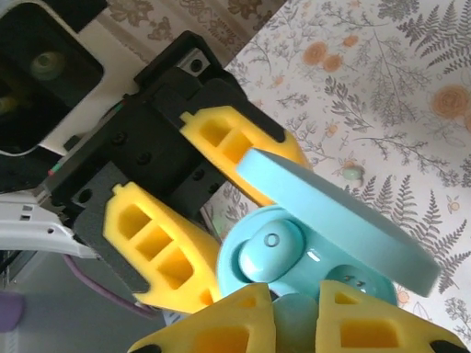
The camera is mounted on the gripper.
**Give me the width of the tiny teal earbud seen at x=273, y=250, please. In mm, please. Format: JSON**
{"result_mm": 14}

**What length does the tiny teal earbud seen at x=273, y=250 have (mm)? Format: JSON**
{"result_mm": 21}

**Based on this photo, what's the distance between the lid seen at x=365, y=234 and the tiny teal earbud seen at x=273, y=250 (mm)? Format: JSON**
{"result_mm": 38}

